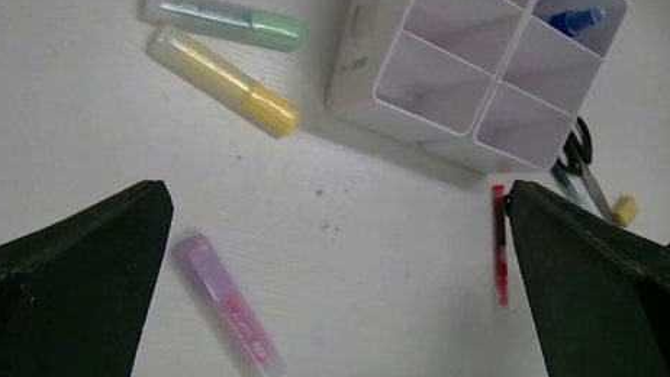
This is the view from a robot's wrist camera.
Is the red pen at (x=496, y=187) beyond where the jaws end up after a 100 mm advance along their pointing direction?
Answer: Yes
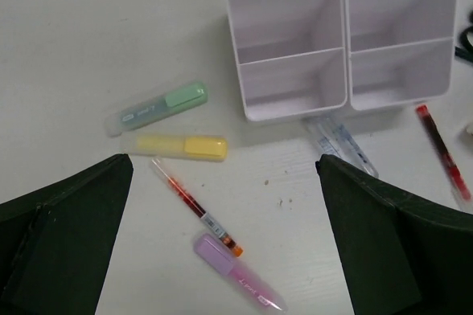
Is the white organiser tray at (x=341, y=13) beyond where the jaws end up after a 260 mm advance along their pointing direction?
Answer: No
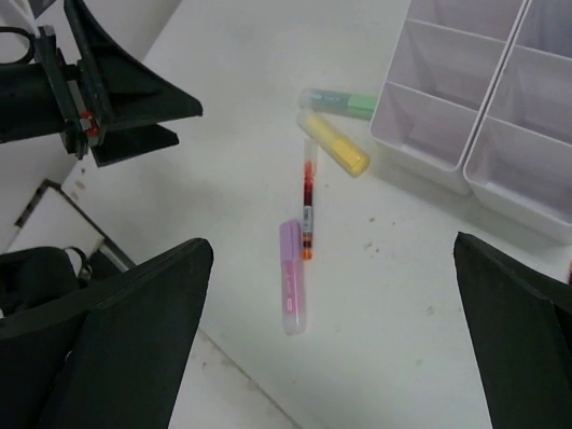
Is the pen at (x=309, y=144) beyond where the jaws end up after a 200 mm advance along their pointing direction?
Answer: Yes
